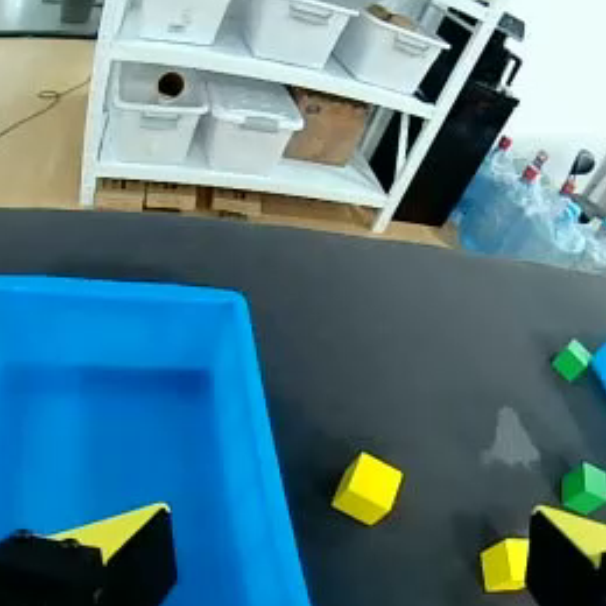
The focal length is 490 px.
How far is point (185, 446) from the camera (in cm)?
28.7
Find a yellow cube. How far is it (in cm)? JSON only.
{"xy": [369, 485], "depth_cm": 29.0}
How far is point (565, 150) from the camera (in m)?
2.482
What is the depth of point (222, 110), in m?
1.321
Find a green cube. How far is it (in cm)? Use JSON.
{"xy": [588, 488], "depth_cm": 36.1}
